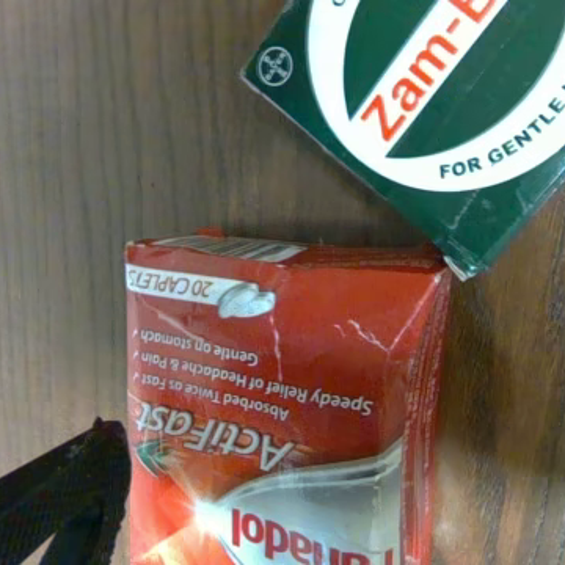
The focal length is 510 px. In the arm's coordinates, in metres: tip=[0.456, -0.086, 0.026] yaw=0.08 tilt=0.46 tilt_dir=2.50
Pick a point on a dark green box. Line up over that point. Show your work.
Dark green box: pixel (459, 94)
Going straight down, the gripper lands at: (354, 466)
Offset right in the picture ≈ 0.015 m
Offset up in the picture ≈ 0.068 m
Picture right, in the arm's axes = (cos(yaw), sin(yaw)) = (cos(0.08), sin(0.08)) = (0.997, 0.080)
Picture up, in the arm's axes = (-sin(yaw), cos(yaw)) = (-0.080, 0.997)
Move = offset right × picture right + offset up × picture up = 0.015 × (0.997, 0.080) + 0.068 × (-0.080, 0.997) = (0.010, 0.069) m
Goal = tip + move = (0.456, -0.086) + (0.010, 0.069) = (0.466, -0.017) m
Distance to move = √(0.010² + 0.069²) = 0.070 m
Lined up to begin with (within 0.02 m)? 0.070 ≥ 0.02, so no
